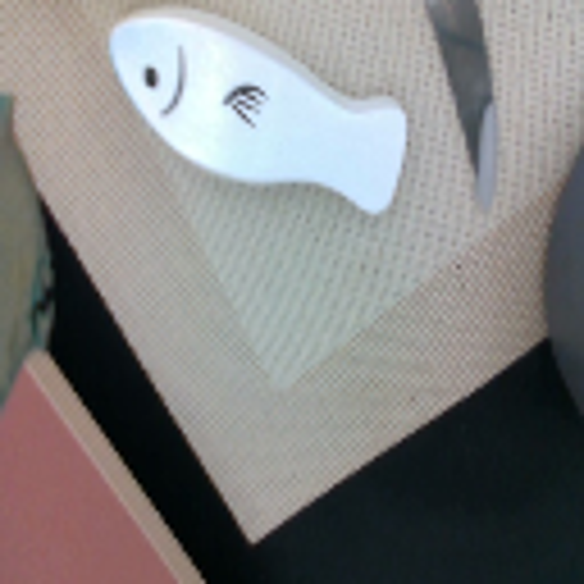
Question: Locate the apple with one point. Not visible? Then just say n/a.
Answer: n/a

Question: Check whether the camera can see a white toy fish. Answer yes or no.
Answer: Yes.

